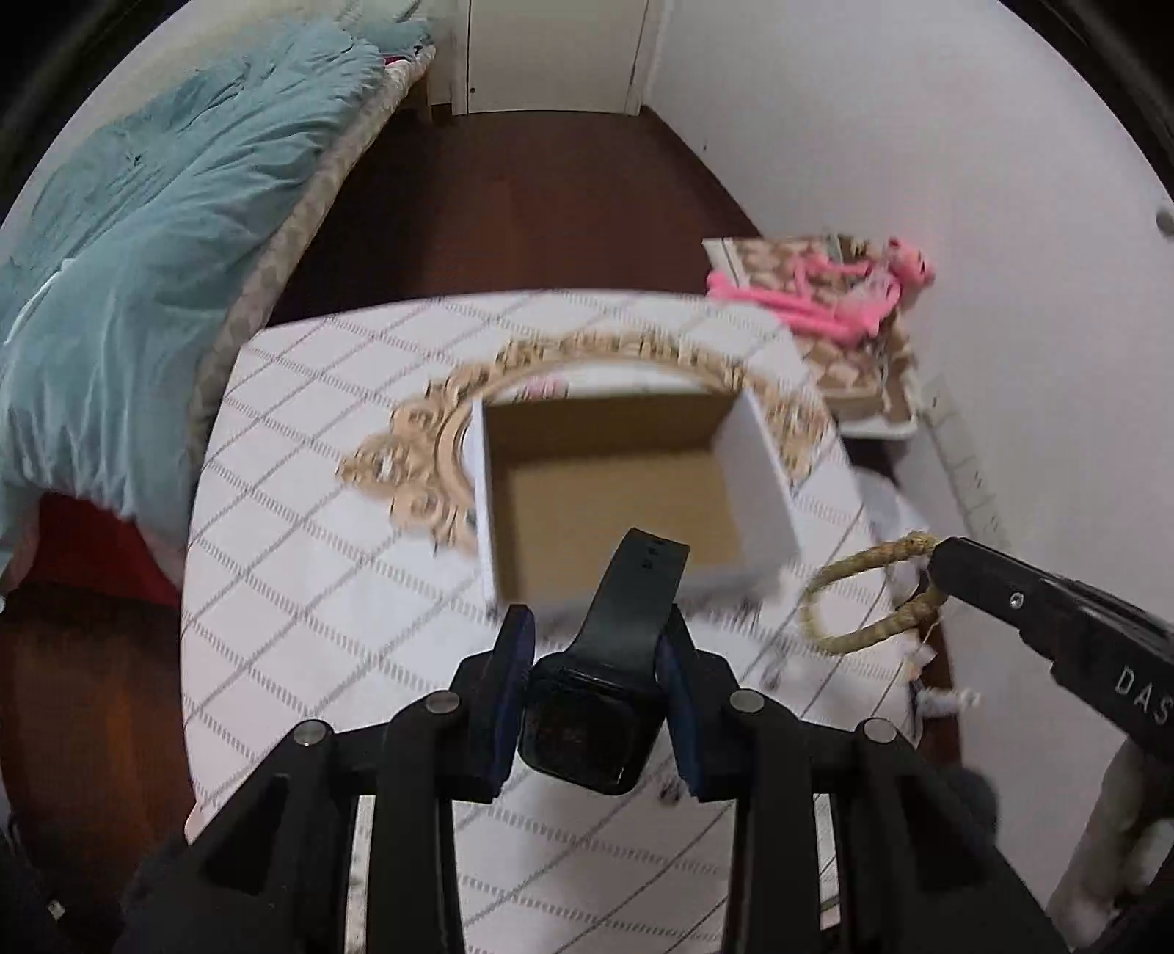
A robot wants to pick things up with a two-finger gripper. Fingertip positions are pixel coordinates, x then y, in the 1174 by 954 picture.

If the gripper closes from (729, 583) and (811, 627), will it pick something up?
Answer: No

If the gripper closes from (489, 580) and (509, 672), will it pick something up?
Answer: No

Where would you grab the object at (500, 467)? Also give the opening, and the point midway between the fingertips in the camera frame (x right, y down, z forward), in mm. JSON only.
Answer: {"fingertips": [[666, 564], [677, 616]], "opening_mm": 32, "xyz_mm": [47, 53, 254]}

